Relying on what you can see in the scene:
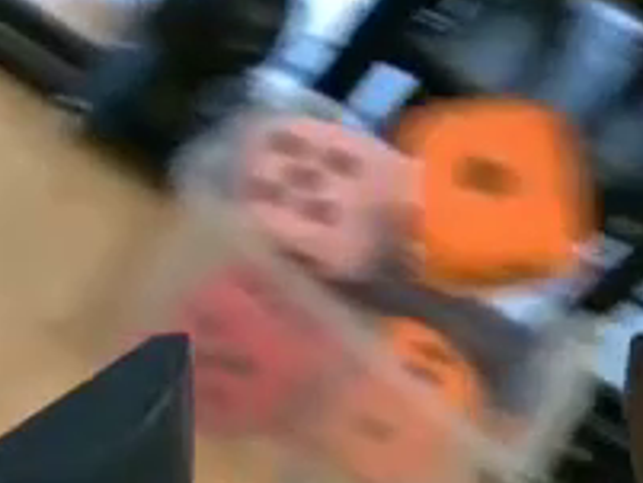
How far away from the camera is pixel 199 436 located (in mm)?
652

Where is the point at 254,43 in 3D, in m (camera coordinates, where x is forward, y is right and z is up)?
(0.777, -0.051, 0.150)

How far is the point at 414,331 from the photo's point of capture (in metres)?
0.653

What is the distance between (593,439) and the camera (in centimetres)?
89.6

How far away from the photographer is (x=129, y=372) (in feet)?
0.314

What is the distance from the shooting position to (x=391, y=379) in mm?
596

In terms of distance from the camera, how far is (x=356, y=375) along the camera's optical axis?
603 mm

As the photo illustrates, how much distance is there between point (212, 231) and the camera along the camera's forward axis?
59.4 cm

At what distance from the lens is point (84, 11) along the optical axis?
2.958ft

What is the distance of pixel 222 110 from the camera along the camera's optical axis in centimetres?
81.0

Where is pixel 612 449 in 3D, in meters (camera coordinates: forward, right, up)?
(0.893, 0.248, -0.177)
